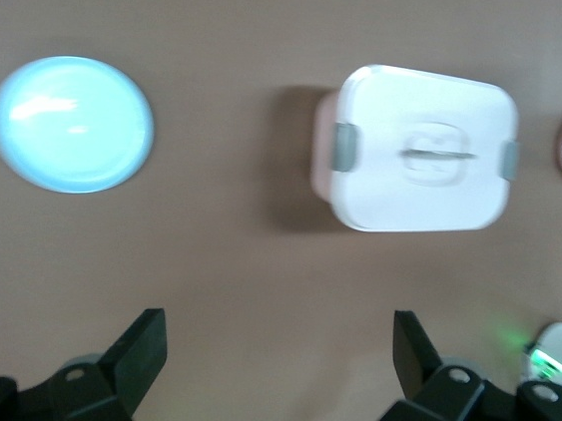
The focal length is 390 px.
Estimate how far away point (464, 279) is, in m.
0.859
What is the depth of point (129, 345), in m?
0.123
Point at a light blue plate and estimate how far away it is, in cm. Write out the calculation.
Position in the image: (73, 127)
Opposite edges: (71, 57), (71, 193)
Size in the image = 193 − 57 = 136 px
Physical size ≈ 18.5 cm
Distance = focal length × physical size / size in the image = 390 × 18.5 / 136 = 53.1 cm
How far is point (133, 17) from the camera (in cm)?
54.9
